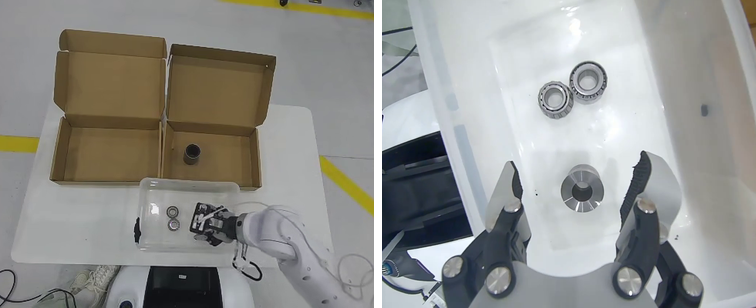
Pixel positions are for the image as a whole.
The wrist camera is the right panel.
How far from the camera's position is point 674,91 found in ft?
0.537

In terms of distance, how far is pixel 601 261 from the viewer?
0.655 feet

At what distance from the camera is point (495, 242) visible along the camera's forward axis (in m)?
0.070

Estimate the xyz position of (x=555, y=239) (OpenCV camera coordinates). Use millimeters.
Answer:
(-17, 103, 205)

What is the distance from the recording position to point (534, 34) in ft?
0.642

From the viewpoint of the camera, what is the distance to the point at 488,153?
20.9 cm

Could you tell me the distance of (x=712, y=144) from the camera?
0.430 feet

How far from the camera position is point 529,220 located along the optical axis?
0.677ft

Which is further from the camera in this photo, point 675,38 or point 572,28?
point 572,28

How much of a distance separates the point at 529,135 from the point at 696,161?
0.175 m

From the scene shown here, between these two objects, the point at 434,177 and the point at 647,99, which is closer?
the point at 647,99

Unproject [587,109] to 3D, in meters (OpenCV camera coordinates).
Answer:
(0.019, -0.049, 0.193)

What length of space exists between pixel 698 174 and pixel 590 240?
137 mm

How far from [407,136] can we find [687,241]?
65.9 centimetres

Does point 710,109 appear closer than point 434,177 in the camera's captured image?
Yes

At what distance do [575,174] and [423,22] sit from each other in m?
0.155

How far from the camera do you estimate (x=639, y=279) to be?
0.053 metres
